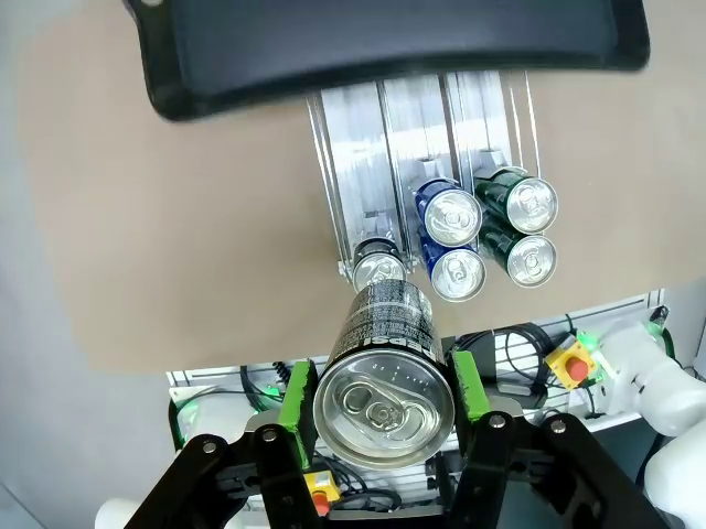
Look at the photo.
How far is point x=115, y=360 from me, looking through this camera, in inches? 22.6 inches
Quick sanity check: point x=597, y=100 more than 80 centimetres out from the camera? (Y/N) N
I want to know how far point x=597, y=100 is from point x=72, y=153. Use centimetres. 73.5 centimetres
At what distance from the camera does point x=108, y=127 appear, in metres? 0.455 metres
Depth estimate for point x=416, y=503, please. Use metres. 0.842 metres
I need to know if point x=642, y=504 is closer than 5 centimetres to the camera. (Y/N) N
